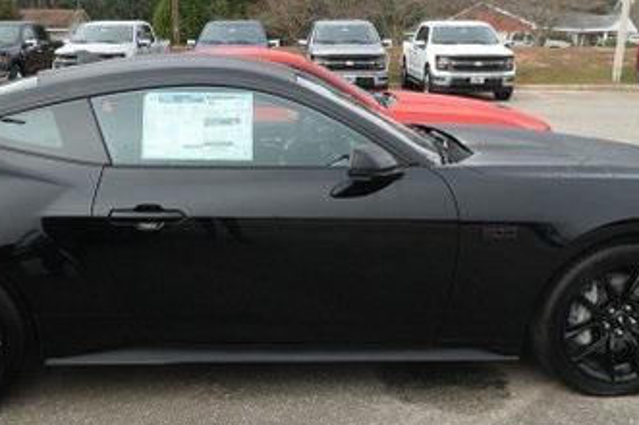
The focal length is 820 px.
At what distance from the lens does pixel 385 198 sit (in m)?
3.39

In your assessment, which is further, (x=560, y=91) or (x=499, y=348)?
(x=560, y=91)

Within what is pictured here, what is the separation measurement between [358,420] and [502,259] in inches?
35.2

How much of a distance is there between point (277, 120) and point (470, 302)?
111 cm

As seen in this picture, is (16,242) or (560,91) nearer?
(16,242)

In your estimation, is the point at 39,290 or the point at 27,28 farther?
the point at 27,28

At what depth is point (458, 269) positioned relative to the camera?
347 centimetres

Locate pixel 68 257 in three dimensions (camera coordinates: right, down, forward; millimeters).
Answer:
(-1022, 184, 3243)

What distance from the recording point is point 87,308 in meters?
3.31

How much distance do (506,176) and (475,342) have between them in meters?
0.72

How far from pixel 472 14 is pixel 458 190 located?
54.8m

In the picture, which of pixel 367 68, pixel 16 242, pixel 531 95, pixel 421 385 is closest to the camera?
pixel 16 242

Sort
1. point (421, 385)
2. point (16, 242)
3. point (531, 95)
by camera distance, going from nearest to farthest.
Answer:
point (16, 242) → point (421, 385) → point (531, 95)

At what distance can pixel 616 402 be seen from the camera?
369 cm

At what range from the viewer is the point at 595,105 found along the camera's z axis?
18064mm

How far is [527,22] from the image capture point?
50352 mm

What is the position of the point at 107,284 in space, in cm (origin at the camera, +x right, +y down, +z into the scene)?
(-87, 30, 329)

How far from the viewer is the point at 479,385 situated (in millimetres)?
3814

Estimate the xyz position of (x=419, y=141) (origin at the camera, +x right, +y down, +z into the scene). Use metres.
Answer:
(0.44, -0.31, 3.71)

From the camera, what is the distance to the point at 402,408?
11.7ft

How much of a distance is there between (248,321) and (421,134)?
1.35 meters

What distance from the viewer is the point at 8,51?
1769 cm

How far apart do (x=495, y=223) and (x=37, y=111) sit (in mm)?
1967
